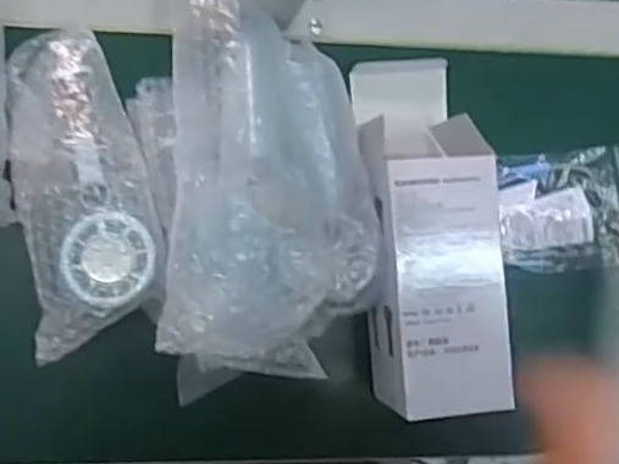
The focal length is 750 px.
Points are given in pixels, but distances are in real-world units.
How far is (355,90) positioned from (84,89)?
189 mm

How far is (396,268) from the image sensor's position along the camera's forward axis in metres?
0.480

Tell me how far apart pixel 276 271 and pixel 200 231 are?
0.050 meters

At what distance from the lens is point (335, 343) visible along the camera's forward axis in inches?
24.27

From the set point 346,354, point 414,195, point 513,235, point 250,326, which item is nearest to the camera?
point 250,326

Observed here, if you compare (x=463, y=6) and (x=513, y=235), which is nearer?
(x=513, y=235)

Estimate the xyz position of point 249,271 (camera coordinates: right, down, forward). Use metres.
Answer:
(-0.034, 0.022, 0.422)

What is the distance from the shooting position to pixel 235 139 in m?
0.429

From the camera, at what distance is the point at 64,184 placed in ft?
1.499

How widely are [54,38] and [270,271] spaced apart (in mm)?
215

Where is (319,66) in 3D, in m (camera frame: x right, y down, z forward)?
(0.006, -0.099, 0.445)

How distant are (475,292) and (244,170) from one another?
0.165 m

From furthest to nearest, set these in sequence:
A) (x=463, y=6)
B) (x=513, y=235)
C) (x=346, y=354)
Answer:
(x=463, y=6) > (x=346, y=354) > (x=513, y=235)

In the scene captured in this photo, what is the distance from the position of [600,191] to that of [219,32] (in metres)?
0.308

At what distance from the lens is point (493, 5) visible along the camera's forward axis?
33.62 inches

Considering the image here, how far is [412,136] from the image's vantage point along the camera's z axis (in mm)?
546

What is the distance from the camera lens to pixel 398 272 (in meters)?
0.479

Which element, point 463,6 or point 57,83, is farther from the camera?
point 463,6

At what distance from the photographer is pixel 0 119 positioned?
0.472 metres

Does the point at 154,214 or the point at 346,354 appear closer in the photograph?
the point at 154,214

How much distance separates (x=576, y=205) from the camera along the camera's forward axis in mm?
562

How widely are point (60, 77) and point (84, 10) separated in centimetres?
7.3

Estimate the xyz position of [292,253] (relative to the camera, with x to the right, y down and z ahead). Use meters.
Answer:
(-0.010, 0.012, 0.428)
